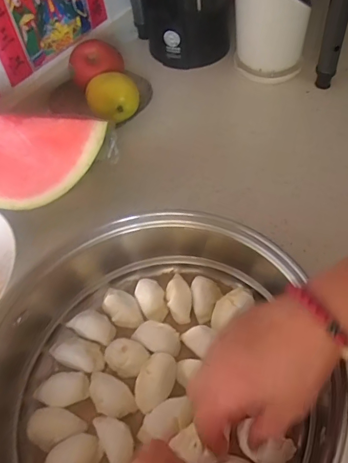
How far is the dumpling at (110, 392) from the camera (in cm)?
35.0
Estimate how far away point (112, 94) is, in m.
0.551
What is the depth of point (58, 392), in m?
0.345
